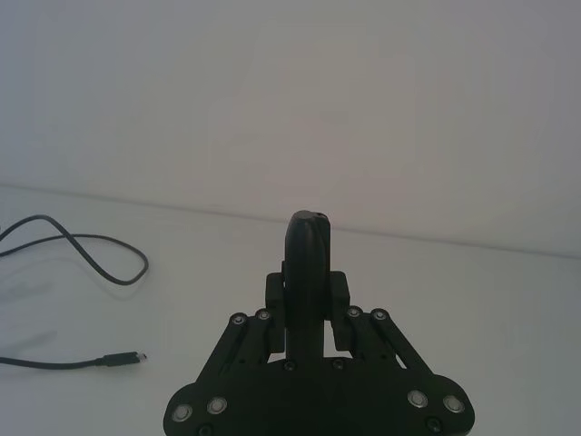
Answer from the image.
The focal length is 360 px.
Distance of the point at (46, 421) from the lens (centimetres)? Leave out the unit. 28.7
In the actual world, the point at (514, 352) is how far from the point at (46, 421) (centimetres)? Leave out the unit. 43.9
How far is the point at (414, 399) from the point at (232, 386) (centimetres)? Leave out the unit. 5.3
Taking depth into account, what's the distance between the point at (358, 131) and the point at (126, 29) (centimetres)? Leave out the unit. 38.2
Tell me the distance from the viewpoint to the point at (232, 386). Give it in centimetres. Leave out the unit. 10.7
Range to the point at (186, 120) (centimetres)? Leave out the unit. 57.4
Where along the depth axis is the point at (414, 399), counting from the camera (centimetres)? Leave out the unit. 10.2
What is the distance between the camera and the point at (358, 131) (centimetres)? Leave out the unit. 51.4
